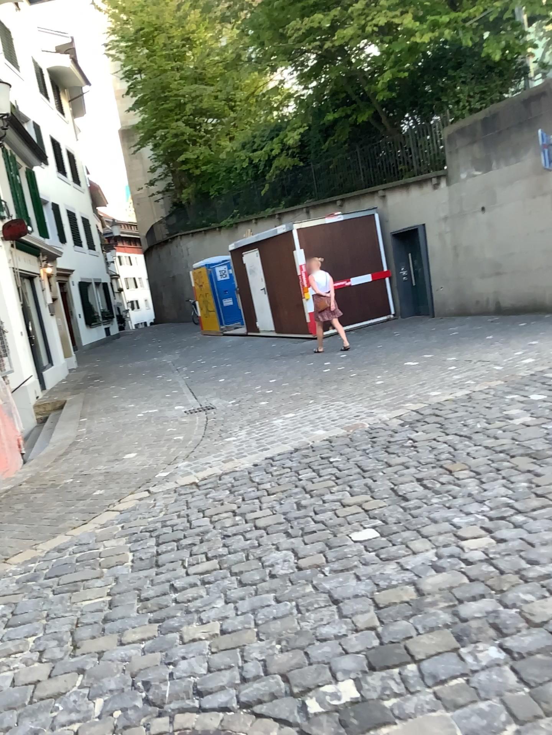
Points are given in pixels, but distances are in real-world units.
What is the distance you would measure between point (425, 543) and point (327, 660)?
950 millimetres

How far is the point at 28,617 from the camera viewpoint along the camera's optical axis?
9.34 ft

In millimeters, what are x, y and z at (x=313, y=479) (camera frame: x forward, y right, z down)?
(4145, 263, 817)

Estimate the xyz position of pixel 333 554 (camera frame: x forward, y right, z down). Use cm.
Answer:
(294, 28, 94)

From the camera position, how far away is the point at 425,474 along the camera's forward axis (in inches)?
150

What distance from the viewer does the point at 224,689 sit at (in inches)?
79.2

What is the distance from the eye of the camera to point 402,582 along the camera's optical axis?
98.9 inches

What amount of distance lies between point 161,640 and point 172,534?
3.91 feet

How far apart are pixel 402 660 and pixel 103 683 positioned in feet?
3.50

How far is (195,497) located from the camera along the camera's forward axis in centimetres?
425

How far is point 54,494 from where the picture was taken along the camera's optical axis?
4801 mm

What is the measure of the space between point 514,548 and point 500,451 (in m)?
1.46

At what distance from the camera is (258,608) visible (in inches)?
101

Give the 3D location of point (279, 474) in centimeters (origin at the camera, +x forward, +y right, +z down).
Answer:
(441, 3, 83)

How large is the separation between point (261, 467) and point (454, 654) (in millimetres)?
2729

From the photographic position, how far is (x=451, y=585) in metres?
2.41

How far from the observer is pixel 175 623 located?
8.41 ft
